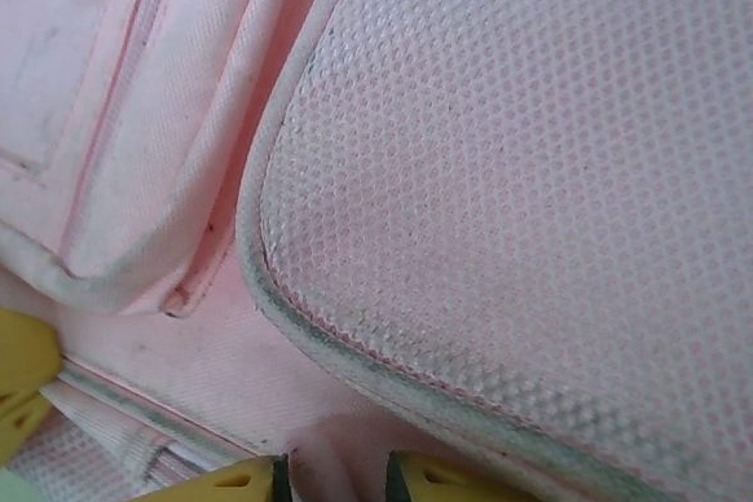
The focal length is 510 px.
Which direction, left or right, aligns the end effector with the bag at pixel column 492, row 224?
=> right
